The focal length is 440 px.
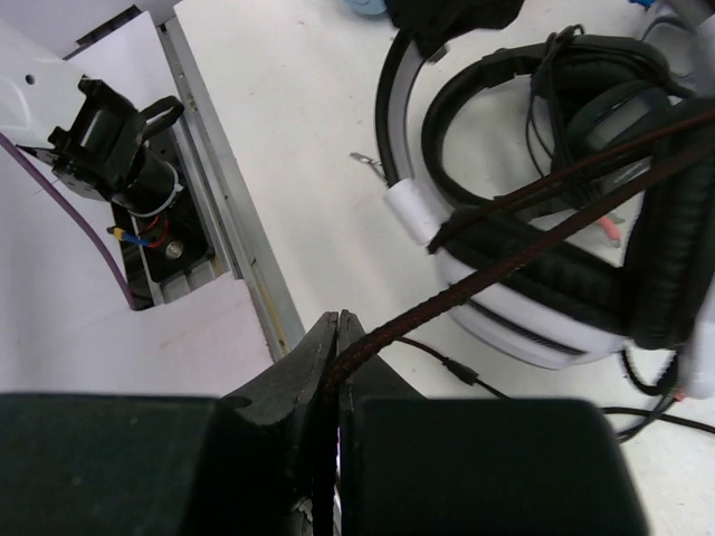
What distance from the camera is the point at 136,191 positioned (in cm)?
41.4

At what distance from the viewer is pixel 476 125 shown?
401 millimetres

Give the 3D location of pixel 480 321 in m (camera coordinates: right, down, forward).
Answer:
(0.054, 0.021, 0.194)

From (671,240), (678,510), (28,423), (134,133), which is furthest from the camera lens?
(134,133)

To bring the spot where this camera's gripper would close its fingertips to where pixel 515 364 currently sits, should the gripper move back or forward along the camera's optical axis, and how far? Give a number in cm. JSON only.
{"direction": "forward", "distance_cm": 18.1}

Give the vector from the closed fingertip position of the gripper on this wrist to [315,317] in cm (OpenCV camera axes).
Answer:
(-3.1, 2.1, 23.5)

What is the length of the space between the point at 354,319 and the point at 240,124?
40.9 cm

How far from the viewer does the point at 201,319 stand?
0.416 metres

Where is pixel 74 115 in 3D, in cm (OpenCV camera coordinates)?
(-21.5, -12.1, 32.8)

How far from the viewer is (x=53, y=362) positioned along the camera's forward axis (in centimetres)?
45.0

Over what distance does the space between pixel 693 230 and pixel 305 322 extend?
0.291 metres

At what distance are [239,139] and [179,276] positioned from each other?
161 mm

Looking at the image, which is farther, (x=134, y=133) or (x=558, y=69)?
(x=134, y=133)

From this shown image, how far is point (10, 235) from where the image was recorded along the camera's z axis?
527 mm

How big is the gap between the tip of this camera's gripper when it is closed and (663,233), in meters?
0.123

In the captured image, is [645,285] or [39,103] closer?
[645,285]

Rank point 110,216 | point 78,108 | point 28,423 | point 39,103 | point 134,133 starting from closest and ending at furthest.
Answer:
1. point 28,423
2. point 39,103
3. point 78,108
4. point 134,133
5. point 110,216

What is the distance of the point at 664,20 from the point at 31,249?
0.661 m

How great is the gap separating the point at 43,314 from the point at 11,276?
0.079 metres

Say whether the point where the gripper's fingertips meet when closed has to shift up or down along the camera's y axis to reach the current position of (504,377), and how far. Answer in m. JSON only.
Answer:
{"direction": "down", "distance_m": 0.062}

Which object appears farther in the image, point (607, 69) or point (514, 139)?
point (514, 139)

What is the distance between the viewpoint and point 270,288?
16.39 inches

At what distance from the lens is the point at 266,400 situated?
7.4cm

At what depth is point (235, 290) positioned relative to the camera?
1.367 feet

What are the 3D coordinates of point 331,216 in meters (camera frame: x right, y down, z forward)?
(-0.025, -0.055, 0.414)

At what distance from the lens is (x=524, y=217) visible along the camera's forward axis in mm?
331

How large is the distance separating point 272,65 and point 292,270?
0.834 ft
